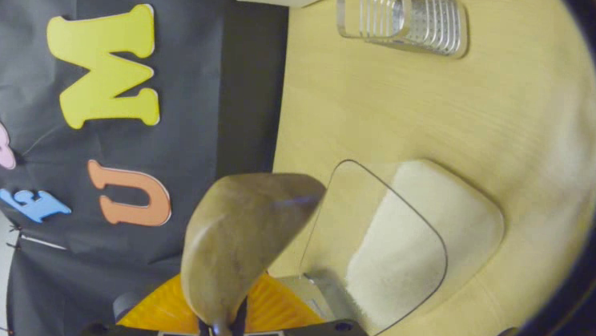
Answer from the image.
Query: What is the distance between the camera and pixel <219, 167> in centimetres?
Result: 75.4 centimetres.
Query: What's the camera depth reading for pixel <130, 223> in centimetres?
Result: Close to 76.3 centimetres.
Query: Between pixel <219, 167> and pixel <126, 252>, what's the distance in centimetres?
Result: 59.1 centimetres
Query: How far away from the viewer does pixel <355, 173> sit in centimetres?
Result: It's 45.6 centimetres away.
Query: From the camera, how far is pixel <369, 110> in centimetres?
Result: Roughly 40.9 centimetres.
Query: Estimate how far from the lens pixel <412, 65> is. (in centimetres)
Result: About 31.2 centimetres from the camera.
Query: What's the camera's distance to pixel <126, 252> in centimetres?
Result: 84.0 centimetres or so.
